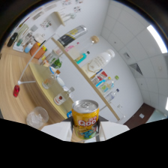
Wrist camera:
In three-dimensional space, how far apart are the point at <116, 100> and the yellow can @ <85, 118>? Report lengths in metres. 2.340
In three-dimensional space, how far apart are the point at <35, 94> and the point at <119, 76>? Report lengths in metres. 2.288
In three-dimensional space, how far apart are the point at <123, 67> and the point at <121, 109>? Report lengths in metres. 1.567
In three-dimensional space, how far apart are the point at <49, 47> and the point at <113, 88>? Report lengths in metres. 2.179
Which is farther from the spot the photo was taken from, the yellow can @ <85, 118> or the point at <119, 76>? point at <119, 76>
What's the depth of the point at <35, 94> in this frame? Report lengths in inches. 13.5
